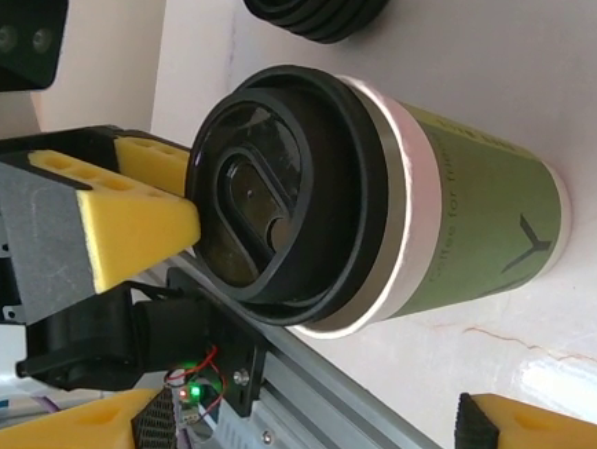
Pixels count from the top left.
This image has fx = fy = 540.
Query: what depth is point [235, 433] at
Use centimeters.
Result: Its depth is about 45.8 centimeters.
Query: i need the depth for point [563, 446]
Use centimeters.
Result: Looks like 7.0 centimeters.
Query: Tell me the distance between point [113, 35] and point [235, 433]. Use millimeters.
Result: Estimated: 513 millimeters.
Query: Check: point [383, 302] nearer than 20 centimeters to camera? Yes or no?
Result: yes
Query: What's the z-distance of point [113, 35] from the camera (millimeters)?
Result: It's roughly 691 millimeters from the lens.
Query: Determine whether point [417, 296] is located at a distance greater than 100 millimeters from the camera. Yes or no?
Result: yes
